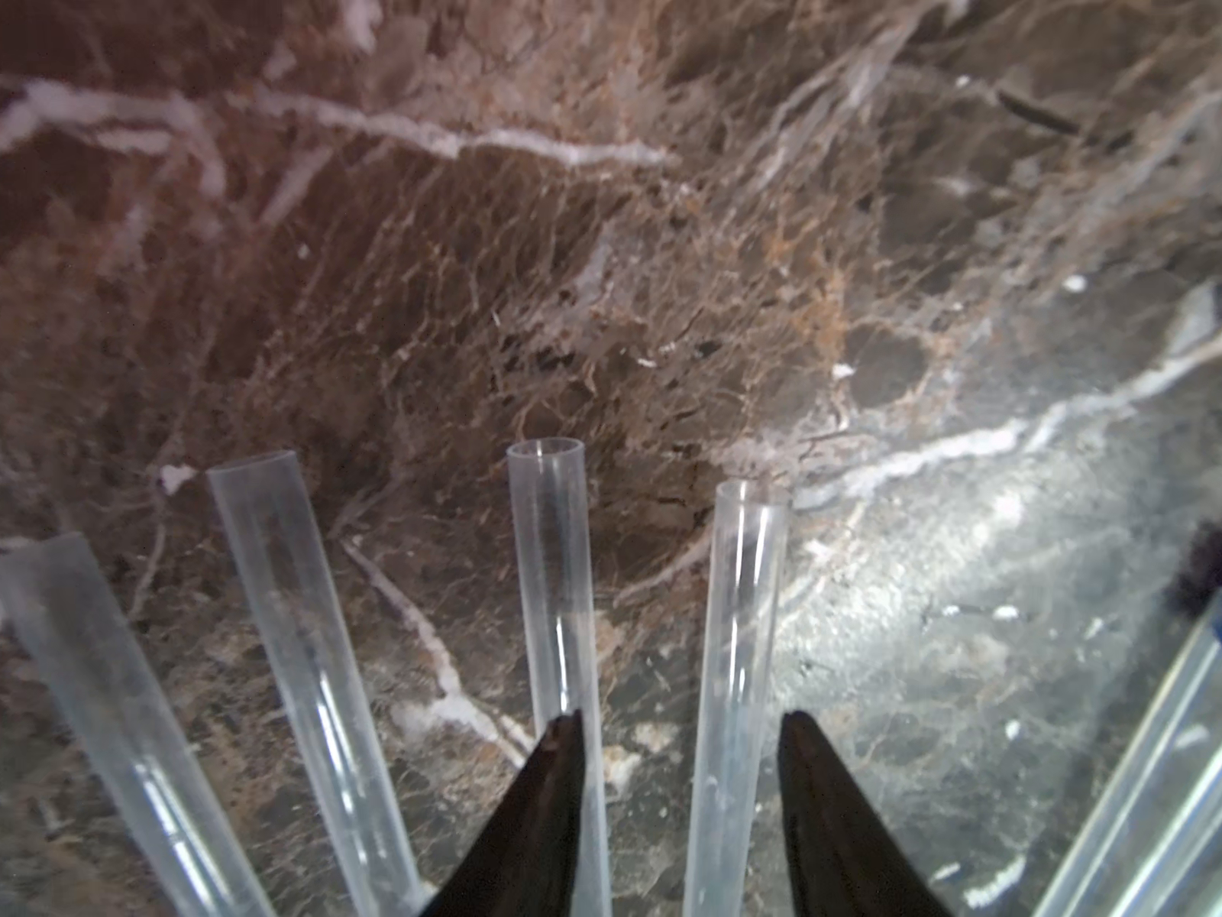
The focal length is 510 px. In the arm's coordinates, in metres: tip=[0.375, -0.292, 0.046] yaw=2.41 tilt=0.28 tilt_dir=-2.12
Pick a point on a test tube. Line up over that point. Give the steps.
Test tube: pixel (750, 520)
Spot straight below the gripper: (681, 649)
Offset right in the picture ≈ 0.015 m
Offset up in the picture ≈ 0.031 m
Picture right, in the arm's axes = (cos(yaw), sin(yaw)) = (cos(2.41), sin(2.41)) = (-0.744, 0.668)
Picture up, in the arm's axes = (-sin(yaw), cos(yaw)) = (-0.668, -0.744)
Move = offset right × picture right + offset up × picture up = 0.015 × (-0.744, 0.668) + 0.031 × (-0.668, -0.744) = (-0.032, -0.013) m
Target = tip + move = (0.375, -0.292) + (-0.032, -0.013) = (0.343, -0.305) m
Length of the move = √((-0.032)² + (-0.013)²) = 0.035 m
Lined up already (within 0.02 m)? 0.035 ≥ 0.02, so no
